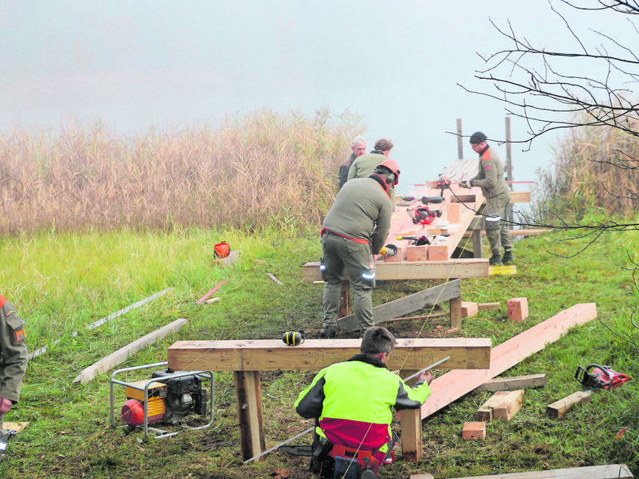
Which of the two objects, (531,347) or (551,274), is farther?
(551,274)

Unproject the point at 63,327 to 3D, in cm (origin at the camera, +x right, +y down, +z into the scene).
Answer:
(-288, 99, 813)

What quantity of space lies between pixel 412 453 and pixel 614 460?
1257mm

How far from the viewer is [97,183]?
15.6 metres

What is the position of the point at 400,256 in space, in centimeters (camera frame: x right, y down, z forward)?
(94, 20, 845)

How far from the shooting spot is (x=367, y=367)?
427cm

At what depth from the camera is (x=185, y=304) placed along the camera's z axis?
931 centimetres

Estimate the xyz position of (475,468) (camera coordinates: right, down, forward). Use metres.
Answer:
(0.99, 1.46, 4.66)

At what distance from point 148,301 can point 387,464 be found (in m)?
5.26

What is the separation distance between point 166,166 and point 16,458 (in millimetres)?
11331

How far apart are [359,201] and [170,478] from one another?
11.3 feet

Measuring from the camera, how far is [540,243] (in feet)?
44.5

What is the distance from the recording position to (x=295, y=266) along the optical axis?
38.6ft

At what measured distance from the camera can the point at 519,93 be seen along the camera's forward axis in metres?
2.77

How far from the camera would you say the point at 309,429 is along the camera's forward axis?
5.01 meters

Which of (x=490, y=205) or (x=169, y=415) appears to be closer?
(x=169, y=415)

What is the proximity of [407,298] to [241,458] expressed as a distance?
3.44 meters

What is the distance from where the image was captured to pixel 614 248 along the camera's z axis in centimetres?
1189

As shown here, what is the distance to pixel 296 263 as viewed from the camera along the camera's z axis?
1196cm

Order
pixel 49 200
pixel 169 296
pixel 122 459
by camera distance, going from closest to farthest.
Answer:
1. pixel 122 459
2. pixel 169 296
3. pixel 49 200

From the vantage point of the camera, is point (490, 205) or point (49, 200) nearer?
point (490, 205)

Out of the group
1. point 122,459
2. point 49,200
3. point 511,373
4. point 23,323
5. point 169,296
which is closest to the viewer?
point 23,323

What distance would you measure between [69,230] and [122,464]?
10.3 meters
